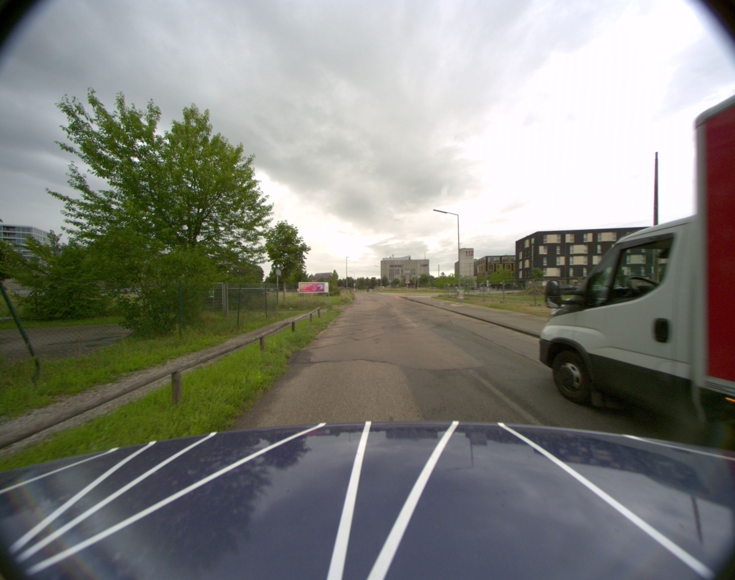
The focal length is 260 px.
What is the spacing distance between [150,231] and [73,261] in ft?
29.0

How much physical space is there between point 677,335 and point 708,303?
15.0 inches

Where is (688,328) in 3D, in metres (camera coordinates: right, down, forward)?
(2.59, 0.29, 2.09)

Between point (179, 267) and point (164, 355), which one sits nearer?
point (164, 355)

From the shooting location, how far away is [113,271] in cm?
746

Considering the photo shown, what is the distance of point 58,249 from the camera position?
13.2m

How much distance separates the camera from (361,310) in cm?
1952

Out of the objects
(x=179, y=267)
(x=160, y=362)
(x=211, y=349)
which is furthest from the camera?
(x=179, y=267)

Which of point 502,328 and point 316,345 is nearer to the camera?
point 316,345

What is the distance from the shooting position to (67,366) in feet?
17.9

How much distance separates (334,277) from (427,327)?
4577cm

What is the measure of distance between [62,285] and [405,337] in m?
17.7

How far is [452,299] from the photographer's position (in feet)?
89.9

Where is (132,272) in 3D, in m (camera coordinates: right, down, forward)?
(-7.85, -0.67, 8.57)

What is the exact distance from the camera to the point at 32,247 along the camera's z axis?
1213 cm

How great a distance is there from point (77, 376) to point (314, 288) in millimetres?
16124

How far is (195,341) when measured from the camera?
7.55 meters

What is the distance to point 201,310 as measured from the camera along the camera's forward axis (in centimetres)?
887

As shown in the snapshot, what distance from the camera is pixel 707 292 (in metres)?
2.01

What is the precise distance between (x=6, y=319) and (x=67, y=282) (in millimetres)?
14424

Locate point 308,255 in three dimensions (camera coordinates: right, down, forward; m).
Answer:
(-5.02, -3.18, 21.66)

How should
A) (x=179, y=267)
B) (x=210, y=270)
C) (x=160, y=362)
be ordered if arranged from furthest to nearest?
(x=210, y=270)
(x=179, y=267)
(x=160, y=362)
